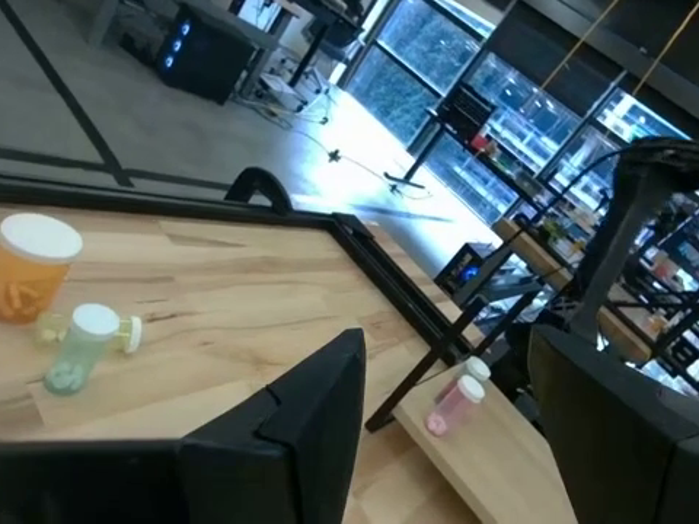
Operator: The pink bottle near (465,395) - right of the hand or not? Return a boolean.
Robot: true
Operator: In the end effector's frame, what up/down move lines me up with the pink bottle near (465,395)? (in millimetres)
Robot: down 199 mm
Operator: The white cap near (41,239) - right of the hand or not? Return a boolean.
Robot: false
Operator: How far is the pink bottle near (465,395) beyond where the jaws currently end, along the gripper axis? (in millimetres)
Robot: 265 mm
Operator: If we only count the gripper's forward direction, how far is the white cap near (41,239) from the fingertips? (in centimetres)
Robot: 19.7 cm
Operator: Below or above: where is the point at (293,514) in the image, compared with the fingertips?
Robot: below
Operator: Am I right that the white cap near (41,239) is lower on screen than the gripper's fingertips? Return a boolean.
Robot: false
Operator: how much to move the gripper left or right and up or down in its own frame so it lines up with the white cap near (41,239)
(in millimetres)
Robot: left 249 mm, down 33 mm
